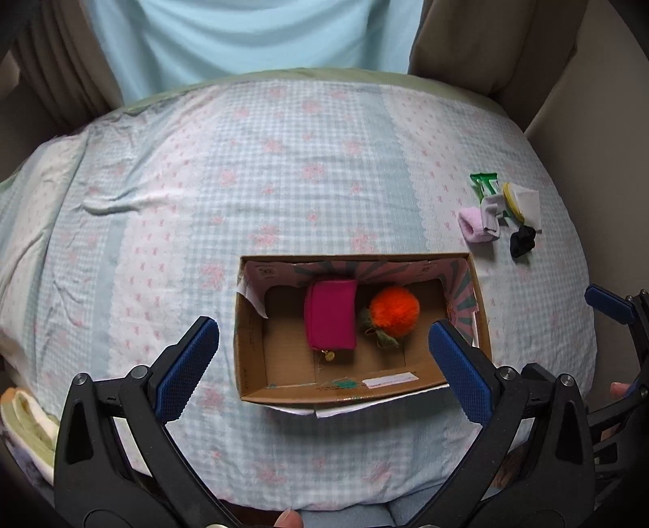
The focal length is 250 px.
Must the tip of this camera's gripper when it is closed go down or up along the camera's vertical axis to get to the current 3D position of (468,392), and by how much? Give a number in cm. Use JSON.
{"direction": "down", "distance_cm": 1.8}

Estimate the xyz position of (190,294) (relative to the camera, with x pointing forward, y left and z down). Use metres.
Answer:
(0.374, 0.228, 0.077)

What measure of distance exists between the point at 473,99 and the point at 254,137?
740 mm

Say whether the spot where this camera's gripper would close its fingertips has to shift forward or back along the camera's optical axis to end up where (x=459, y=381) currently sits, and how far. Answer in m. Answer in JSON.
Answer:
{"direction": "back", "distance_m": 0.053}

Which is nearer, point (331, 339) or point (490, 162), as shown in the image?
point (331, 339)

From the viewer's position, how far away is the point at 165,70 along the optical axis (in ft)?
2.282

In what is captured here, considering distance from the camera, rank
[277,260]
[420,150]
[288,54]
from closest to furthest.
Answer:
1. [277,260]
2. [420,150]
3. [288,54]

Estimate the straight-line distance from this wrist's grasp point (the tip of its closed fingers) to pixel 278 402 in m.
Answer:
0.174

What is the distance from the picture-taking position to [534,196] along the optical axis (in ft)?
1.470

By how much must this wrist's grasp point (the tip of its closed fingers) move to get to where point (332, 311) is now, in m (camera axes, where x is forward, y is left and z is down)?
(0.189, -0.010, 0.047)

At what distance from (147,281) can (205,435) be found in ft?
0.948

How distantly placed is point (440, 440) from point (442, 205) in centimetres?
44.4

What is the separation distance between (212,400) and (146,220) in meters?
0.371

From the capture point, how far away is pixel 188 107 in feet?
1.800

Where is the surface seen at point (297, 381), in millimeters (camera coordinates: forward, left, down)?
(328, 40, 195)

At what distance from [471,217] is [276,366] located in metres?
0.426

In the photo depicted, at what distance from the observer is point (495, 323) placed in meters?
0.372

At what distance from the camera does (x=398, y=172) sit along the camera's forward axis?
0.488 m

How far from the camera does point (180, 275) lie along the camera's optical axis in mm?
384

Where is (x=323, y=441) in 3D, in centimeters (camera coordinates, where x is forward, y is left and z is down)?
(29.4, 0.3, 29.0)

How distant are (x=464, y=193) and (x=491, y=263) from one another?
0.541 ft

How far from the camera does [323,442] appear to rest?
293 mm

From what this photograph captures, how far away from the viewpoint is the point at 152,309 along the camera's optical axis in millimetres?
357

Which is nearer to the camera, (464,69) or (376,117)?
(376,117)

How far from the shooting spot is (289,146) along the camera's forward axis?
49.8 cm

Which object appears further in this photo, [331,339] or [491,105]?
[491,105]

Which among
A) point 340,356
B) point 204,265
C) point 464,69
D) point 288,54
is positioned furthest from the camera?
point 288,54
